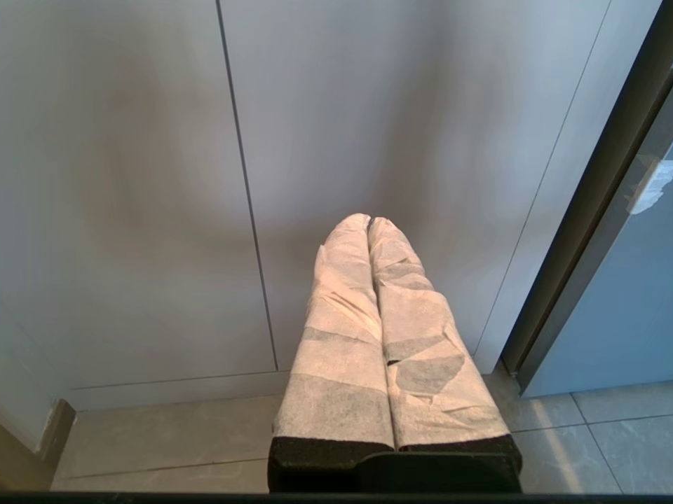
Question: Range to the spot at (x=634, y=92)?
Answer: ~26.0 in

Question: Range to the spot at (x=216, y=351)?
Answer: ~36.2 in

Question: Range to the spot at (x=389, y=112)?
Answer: ~24.0 in

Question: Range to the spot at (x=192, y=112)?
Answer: ~22.3 in

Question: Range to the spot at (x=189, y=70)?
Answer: ~20.9 in

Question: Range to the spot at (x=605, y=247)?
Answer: ~29.6 in

